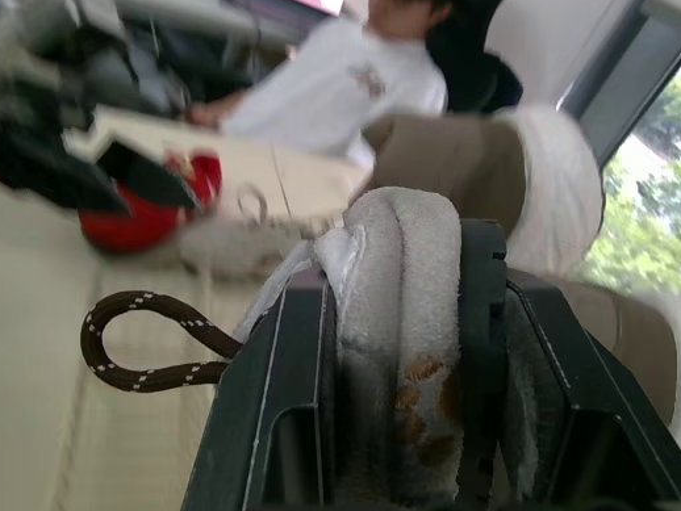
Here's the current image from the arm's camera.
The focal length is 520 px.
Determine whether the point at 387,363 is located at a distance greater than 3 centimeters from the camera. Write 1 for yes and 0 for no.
1

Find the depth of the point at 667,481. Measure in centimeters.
about 5.7 centimeters

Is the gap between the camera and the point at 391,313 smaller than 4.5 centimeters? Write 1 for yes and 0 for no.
0

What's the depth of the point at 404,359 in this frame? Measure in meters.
about 0.074 meters

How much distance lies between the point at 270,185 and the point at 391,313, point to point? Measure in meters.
about 0.601 meters

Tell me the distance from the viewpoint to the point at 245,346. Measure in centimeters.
about 6.9 centimeters

